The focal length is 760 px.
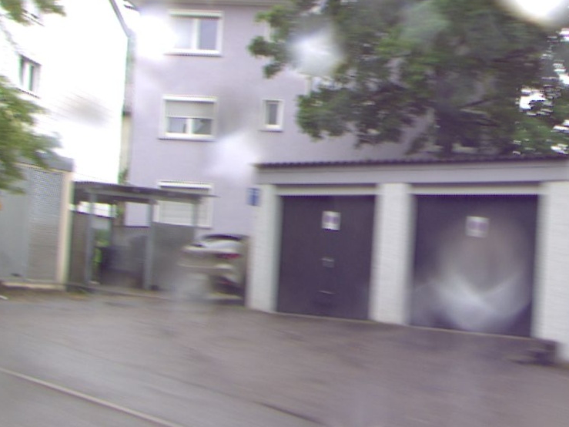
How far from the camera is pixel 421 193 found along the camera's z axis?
1239 cm

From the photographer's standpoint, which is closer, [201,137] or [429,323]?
[429,323]

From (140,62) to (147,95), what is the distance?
3.66ft

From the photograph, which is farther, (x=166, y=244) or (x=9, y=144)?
(x=166, y=244)

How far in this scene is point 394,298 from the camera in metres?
12.5

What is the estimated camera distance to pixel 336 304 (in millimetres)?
13488

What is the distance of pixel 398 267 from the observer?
1248cm

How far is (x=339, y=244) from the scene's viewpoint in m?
13.6

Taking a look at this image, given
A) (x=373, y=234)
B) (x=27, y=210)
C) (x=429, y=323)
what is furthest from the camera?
(x=27, y=210)

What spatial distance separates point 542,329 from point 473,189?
2.42 metres

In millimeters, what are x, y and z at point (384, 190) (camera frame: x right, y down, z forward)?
(1692, -370, 12786)

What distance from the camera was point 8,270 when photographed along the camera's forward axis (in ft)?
56.6

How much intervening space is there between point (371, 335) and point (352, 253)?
2.65 m

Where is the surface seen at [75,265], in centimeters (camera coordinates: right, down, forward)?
(-480, 122, 1939)

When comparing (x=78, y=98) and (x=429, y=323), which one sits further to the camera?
(x=78, y=98)

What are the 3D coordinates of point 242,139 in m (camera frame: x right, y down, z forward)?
(-1.26, -2.32, 26.16)

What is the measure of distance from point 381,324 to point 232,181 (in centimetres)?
1423

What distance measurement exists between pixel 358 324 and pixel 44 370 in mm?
6373

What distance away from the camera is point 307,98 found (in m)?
22.6

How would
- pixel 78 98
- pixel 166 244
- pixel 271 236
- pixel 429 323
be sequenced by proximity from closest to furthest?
pixel 429 323, pixel 271 236, pixel 166 244, pixel 78 98

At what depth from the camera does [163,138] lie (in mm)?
26885

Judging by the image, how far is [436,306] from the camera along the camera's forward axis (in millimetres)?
12164

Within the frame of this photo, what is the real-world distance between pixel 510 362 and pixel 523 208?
9.42ft
